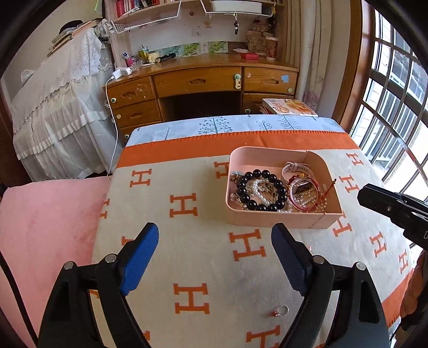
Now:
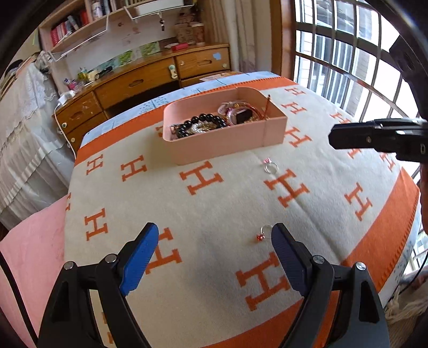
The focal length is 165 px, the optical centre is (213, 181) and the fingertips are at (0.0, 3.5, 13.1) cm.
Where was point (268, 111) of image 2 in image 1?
[328, 194]
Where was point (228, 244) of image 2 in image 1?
[249, 312]
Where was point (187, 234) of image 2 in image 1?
[220, 294]
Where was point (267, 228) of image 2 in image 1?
[283, 308]
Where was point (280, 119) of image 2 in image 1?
[336, 215]
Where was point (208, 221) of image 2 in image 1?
[241, 289]
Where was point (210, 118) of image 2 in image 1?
[273, 180]
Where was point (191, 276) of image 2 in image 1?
[212, 326]
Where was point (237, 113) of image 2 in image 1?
[299, 185]
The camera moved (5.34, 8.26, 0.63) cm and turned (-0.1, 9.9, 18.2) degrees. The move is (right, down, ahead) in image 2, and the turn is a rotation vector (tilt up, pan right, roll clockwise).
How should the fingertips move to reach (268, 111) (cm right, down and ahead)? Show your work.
Match in image 1: (328, 194)
Lens distortion: significant, but it mostly cancels in the depth
Corrected for the turn = (328, 194) rotated by (0.1, -9.9, -18.2) degrees = (289, 164)
Shift in y = 164 − 111 = 53 px
Pixels from centre = 164 − 181 = -17 px
Depth = (focal length × move down − pixels from centre × move ahead) / shift = (165 × 8.26 − (-17) × 0.63) / 53 = (1362.9 − (-10.71)) / 53 = 1373.61 / 53 = 25.9 cm
Right of the camera ≈ 9.6 cm
Down from the camera ≈ -12.3 cm
From the fingertips = (right, down, depth) − fingertips = (9.6, -12.3, 25.9) − (0.0, 3.5, 13.1) = (9.6, -15.8, 12.8) cm
Would the fingertips close on that exact spot? no
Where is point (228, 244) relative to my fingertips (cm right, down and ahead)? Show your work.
Match in image 1: (249, 312)
Lens distortion: too large to triangulate
Depth by eye ≈ 16.3 cm
Right of the camera ≈ 1.6 cm
Down from the camera ≈ 6.5 cm
From the fingertips = (right, down, depth) − fingertips = (1.6, 6.5, 16.3) − (0.0, 3.5, 13.1) = (1.6, 3.0, 3.2) cm
Would the fingertips close on that exact spot? no
